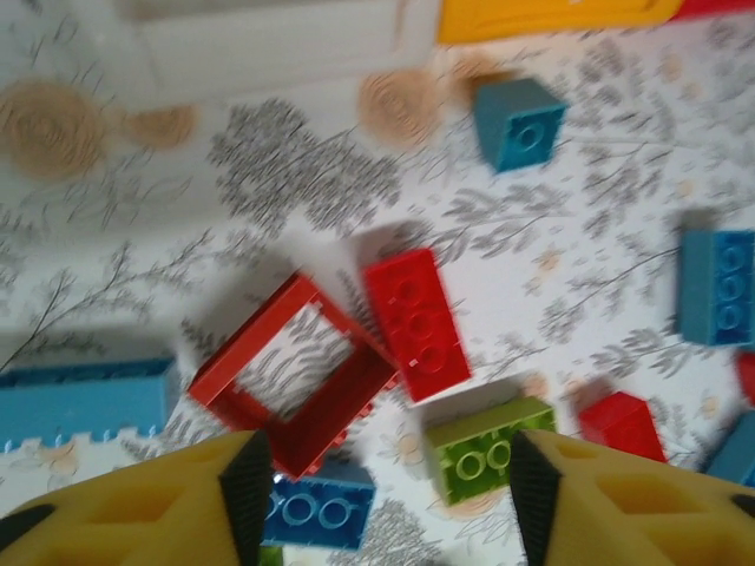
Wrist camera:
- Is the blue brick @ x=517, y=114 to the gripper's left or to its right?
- right
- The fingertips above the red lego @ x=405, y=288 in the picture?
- no
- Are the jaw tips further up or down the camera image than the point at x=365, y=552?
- up
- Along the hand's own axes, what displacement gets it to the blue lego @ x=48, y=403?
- left 120 millimetres, down 37 millimetres, forward 57 millimetres
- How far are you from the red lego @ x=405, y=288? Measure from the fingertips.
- 114 millimetres
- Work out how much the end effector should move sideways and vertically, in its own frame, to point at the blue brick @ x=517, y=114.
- right 56 millimetres, up 51 millimetres
